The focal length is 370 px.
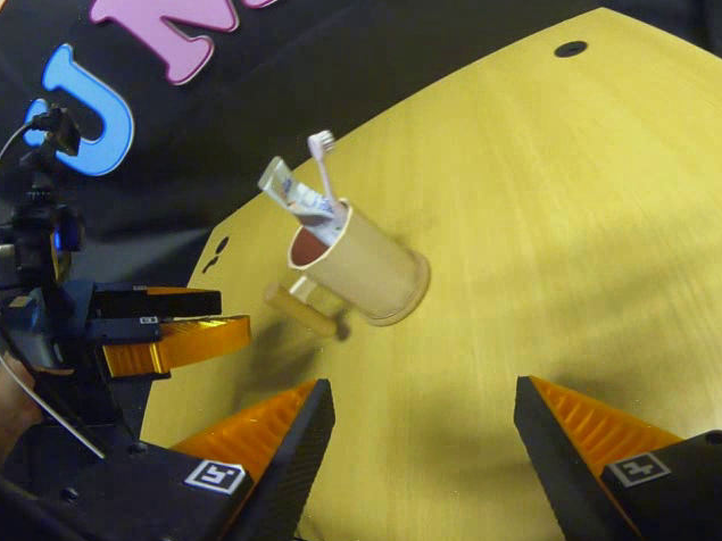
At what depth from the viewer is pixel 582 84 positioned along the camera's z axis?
32.6 centimetres

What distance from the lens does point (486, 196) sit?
347mm

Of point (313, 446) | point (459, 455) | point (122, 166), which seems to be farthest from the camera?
point (122, 166)

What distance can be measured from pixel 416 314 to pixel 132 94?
71.3 cm

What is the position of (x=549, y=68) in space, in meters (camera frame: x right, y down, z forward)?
(0.258, -0.316, 0.386)

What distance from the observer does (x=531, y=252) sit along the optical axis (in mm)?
275

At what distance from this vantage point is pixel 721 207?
16.1cm

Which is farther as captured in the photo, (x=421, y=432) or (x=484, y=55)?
(x=484, y=55)

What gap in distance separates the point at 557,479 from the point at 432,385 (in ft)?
0.63

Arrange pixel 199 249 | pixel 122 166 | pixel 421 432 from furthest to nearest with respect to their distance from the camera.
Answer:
pixel 199 249 > pixel 122 166 > pixel 421 432

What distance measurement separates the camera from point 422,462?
0.24 meters

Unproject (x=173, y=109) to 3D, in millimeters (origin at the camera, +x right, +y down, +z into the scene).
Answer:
(-393, -348, 602)

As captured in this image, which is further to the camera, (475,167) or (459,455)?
(475,167)

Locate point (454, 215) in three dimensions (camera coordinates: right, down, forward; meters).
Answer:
(0.096, -0.064, 0.366)

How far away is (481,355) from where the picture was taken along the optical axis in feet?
0.85

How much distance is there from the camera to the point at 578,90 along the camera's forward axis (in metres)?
0.33

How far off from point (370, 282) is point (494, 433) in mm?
174

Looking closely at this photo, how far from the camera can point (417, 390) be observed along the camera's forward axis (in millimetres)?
280

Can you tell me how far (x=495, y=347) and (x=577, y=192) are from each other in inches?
6.54

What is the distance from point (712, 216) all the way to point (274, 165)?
1.174 feet

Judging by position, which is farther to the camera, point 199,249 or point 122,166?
point 199,249

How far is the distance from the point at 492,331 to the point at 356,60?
21.99 inches

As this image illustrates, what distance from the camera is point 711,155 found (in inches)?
6.99
